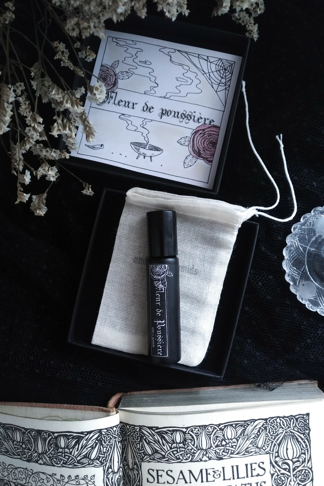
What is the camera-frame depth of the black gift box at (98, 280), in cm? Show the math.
Edge pixels: (125, 193), (88, 349)
Real span across the line of sight ≈ 10.5 cm
Span in the image = √((125 − 88)² + (349 − 193)²) = 160 px
Focal length ≈ 340 px
Distance from the camera = focal length × real span / span in the image = 340 × 10.5 / 160 = 22.3 cm
